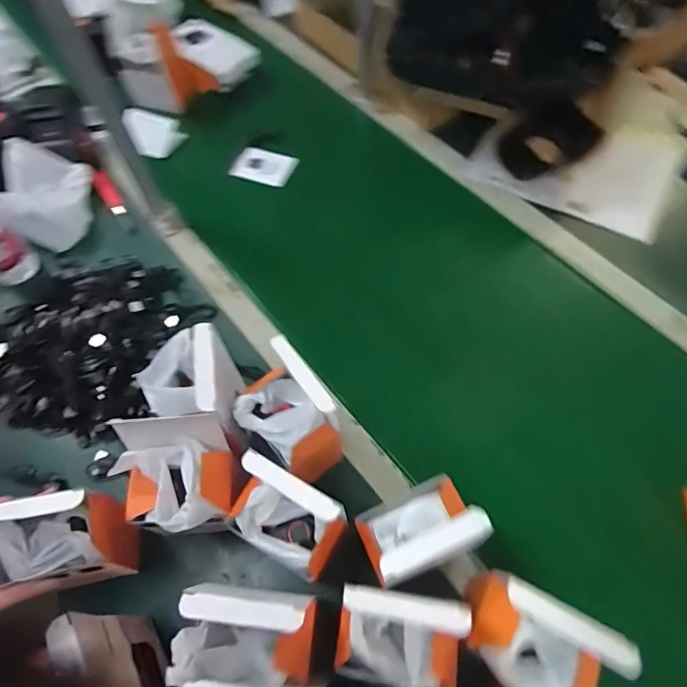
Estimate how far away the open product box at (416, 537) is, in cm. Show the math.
Endpoints: (372, 566), (484, 510)
True span ≈ 10.9 cm
Apparent span = √((484 - 372)² + (566 - 510)²) = 125 px
Focal length ≈ 470 px
Distance = focal length · true span / apparent span = 470 · 10.9 / 125 = 41.0 cm
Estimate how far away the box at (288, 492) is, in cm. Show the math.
Endpoints: (242, 461), (348, 525)
True span ≈ 11.0 cm
Apparent span = √((348 - 242)² + (525 - 461)²) = 124 px
Distance = focal length · true span / apparent span = 470 · 11.0 / 124 = 41.7 cm
